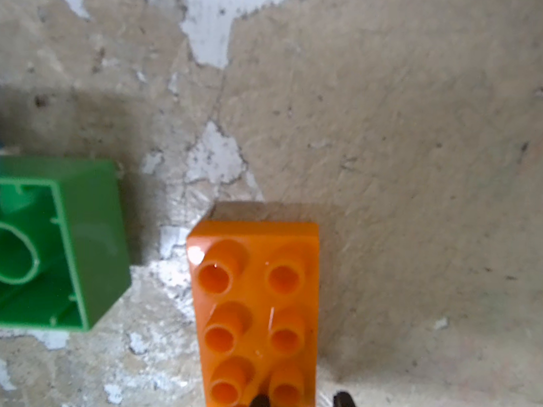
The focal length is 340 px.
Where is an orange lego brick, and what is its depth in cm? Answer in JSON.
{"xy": [252, 261], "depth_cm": 8.1}
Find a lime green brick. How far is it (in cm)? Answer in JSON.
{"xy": [19, 225], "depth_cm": 6.9}
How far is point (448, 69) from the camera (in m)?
0.074
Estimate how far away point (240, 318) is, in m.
0.084
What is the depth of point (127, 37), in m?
0.075
